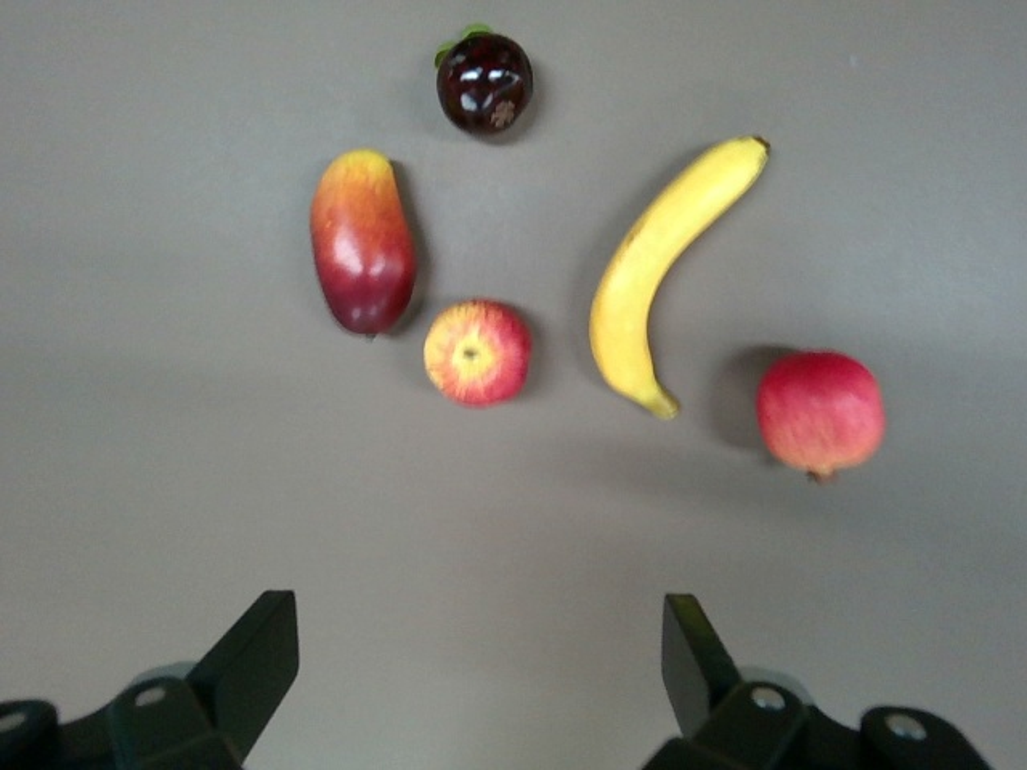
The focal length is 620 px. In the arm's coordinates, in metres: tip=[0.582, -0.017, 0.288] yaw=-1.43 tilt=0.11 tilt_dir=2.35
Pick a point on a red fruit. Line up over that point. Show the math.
Red fruit: at (819, 397)
Spot straight below the gripper: (540, 412)
Gap right in the image ≈ 0.173 m
Gap up in the image ≈ 0.023 m
Image right, in the arm's axes = (cos(yaw), sin(yaw)) = (cos(-1.43), sin(-1.43)) = (0.140, -0.990)
Image up, in the arm's axes = (-sin(yaw), cos(yaw)) = (0.990, 0.140)
Move = gap right · image right + gap up · image up = 0.173 · (0.140, -0.990) + 0.023 · (0.990, 0.140) = (0.047, -0.168) m
Target = tip + move = (0.582, -0.017) + (0.047, -0.168) = (0.629, -0.185) m
Distance to move = √(0.047² + (-0.168)²) = 0.174 m
Already lined up (within 0.02 m)? 0.174 ≥ 0.02, so no
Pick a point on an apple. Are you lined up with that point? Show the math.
Apple: at (478, 340)
Spot straight below the gripper: (540, 412)
Gap right in the image ≈ -0.035 m
Gap up in the image ≈ 0.059 m
Image right, in the arm's axes = (cos(yaw), sin(yaw)) = (cos(-1.43), sin(-1.43)) = (0.140, -0.990)
Image up, in the arm's axes = (-sin(yaw), cos(yaw)) = (0.990, 0.140)
Move = gap right · image right + gap up · image up = -0.035 · (0.140, -0.990) + 0.059 · (0.990, 0.140) = (0.054, 0.043) m
Target = tip + move = (0.582, -0.017) + (0.054, 0.043) = (0.636, 0.026) m
Distance to move = √(0.054² + 0.043²) = 0.069 m
Lined up (within 0.02 m)? 0.069 ≥ 0.02, so no
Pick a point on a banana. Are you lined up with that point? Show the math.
Banana: at (718, 177)
Spot straight below the gripper: (540, 412)
Gap right in the image ≈ 0.115 m
Gap up in the image ≈ 0.157 m
Image right, in the arm's axes = (cos(yaw), sin(yaw)) = (cos(-1.43), sin(-1.43)) = (0.140, -0.990)
Image up, in the arm's axes = (-sin(yaw), cos(yaw)) = (0.990, 0.140)
Move = gap right · image right + gap up · image up = 0.115 · (0.140, -0.990) + 0.157 · (0.990, 0.140) = (0.172, -0.092) m
Target = tip + move = (0.582, -0.017) + (0.172, -0.092) = (0.754, -0.109) m
Distance to move = √(0.172² + (-0.092)²) = 0.195 m
Lined up (within 0.02 m)? 0.195 ≥ 0.02, so no
